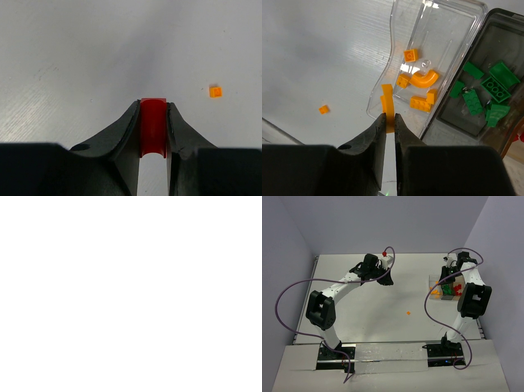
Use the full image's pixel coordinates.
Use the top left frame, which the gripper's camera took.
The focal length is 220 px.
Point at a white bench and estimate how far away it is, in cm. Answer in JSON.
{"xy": [68, 28], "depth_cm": 27.8}
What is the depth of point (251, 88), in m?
0.384
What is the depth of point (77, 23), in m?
0.282
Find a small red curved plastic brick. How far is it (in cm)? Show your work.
Position in the image: (153, 131)
Endpoints: (139, 128), (166, 128)
Apparent size = 166 − 139 = 27 px
Physical size ≈ 1.2 cm
Depth = focal length × physical size ÷ apparent size = 220 × 1.2 ÷ 27 = 9.8 cm
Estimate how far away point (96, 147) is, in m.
0.075
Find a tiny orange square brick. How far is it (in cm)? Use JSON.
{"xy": [215, 92], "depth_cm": 34.9}
